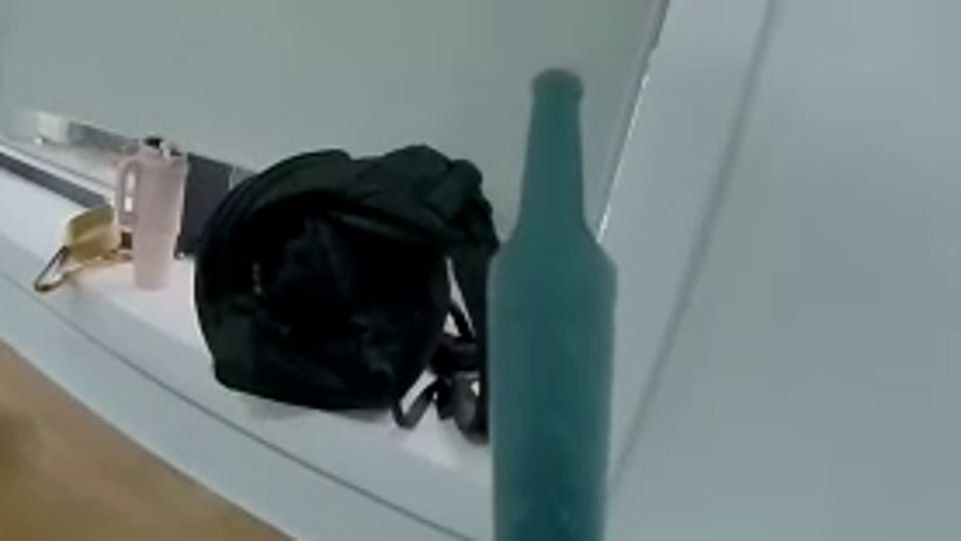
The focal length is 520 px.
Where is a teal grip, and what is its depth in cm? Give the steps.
Position in the image: (553, 293)
Opposite edges: (490, 398), (608, 398)
Span in the image = 608 - 490 = 118 px
Real span ~ 2.2 cm
Depth = focal length * real span / span in the image = 520 * 2.2 / 118 = 9.7 cm
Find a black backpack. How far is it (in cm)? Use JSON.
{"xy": [320, 272], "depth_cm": 56.2}
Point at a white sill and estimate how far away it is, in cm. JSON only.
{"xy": [421, 469], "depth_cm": 62.9}
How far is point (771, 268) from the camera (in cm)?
48.6
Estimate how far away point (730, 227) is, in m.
0.488
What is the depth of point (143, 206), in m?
0.761
